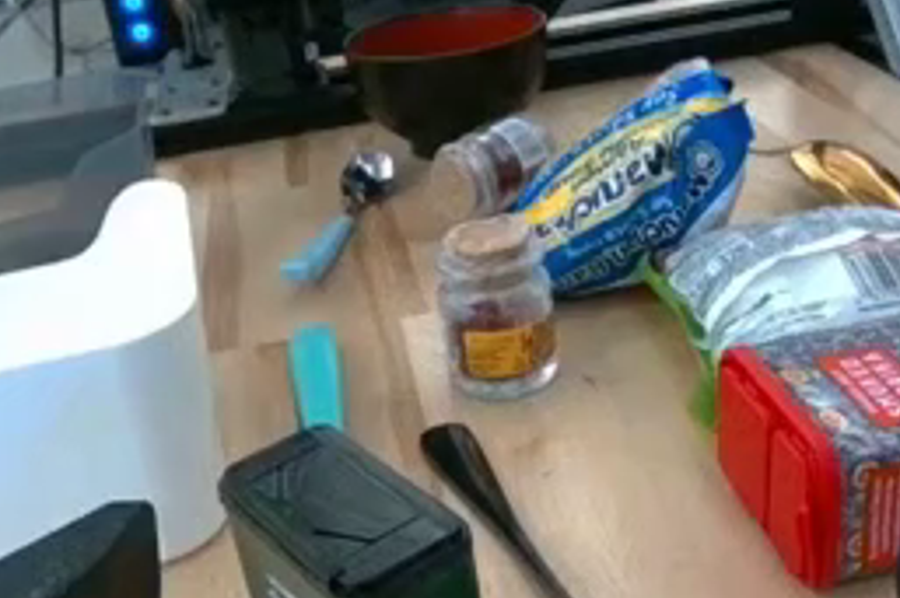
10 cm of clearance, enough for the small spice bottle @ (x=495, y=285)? yes
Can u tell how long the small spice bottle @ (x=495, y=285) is 6.4 cm
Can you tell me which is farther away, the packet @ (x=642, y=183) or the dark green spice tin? the packet
